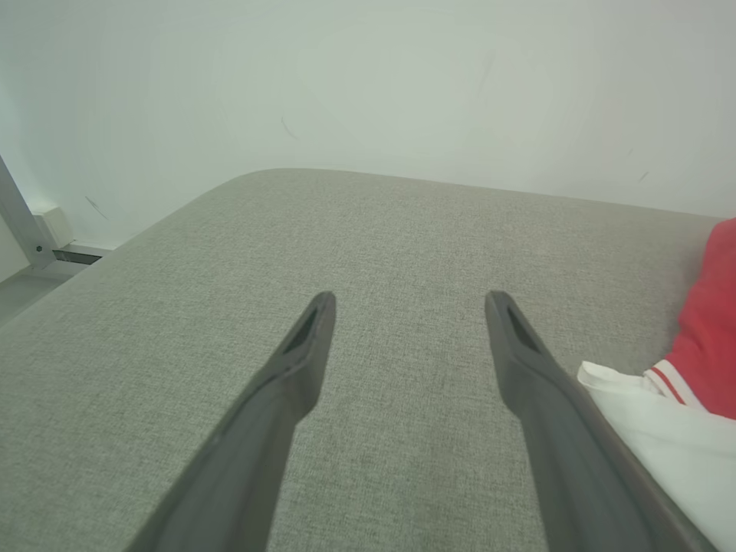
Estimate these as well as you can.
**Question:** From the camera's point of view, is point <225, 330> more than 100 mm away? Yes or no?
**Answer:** Yes

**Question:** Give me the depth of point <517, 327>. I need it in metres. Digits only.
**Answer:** 0.092

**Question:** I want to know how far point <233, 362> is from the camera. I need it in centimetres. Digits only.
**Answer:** 23.1

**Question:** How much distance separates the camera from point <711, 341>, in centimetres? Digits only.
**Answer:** 19.6

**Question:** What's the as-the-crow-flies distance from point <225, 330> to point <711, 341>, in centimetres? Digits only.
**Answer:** 30.6

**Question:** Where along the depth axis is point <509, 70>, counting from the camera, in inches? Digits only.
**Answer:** 20.5

